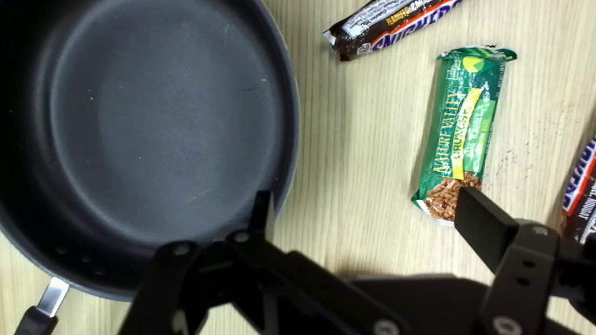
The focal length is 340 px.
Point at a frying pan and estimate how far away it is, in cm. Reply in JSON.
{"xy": [150, 113], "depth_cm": 30.7}
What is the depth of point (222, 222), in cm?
30.9
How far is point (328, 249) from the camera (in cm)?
30.0
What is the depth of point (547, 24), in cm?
24.9
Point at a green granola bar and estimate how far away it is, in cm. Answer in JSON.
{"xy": [472, 64], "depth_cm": 24.0}
